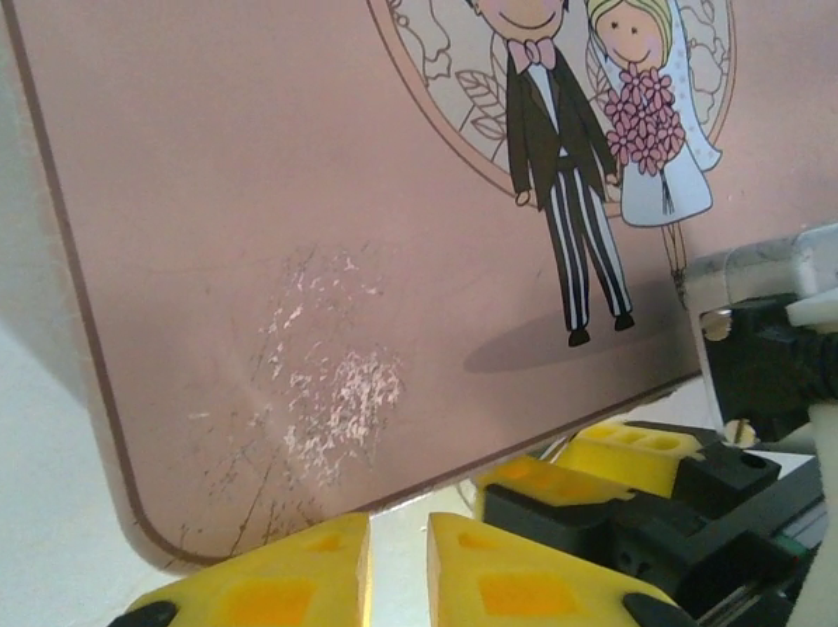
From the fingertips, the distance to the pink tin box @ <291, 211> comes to 61 mm.
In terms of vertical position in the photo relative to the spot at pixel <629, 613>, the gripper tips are further up.
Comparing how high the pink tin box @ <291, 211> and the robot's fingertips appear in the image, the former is higher.
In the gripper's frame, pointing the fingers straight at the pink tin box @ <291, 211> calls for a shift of 20 mm left and 49 mm up.
